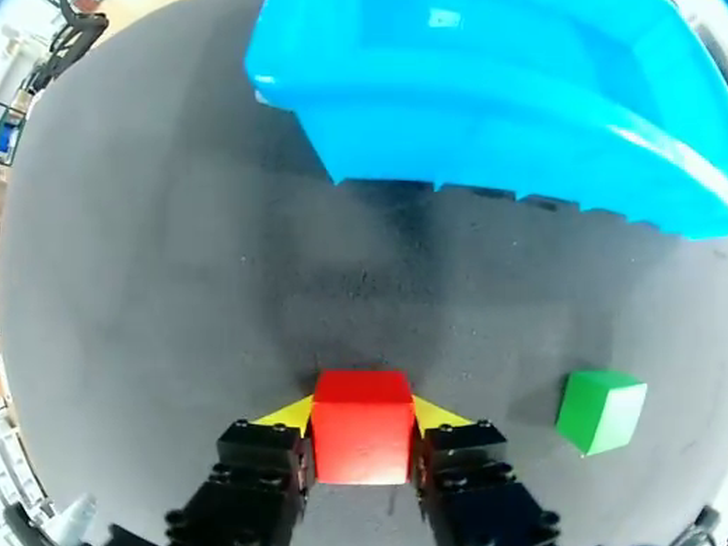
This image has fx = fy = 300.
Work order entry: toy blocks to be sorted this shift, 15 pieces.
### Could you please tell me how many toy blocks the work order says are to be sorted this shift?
The work order says 15 pieces are to be sorted this shift.

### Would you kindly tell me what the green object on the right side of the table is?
It is a small green block shaped like a cube.

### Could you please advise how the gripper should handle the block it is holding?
Please keep a steady, gentle grip on opposite sides of the block and lift it straight up before moving it sideways.

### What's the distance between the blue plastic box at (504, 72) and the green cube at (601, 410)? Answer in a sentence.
The distance separating the blue plastic box at (504, 72) and the green cube at (601, 410) is roughly 11.4 centimeters.

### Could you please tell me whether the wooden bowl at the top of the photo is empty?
There is no wooden bowl at the top of the photo; the object there is a blue plastic bin.

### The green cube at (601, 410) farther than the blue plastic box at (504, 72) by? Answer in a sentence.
Behind the blue plastic box at (504, 72), at a greater camera distance, sits the green cube at (601, 410), by 3.9 centimeters.

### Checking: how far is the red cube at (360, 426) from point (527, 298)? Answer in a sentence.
A string stretched from the red cube at (360, 426) to point (527, 298) would measure 7.8 centimeters.

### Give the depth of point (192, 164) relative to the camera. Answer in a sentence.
In this image, the depth of point (192, 164) is roughly 11.3 centimeters.

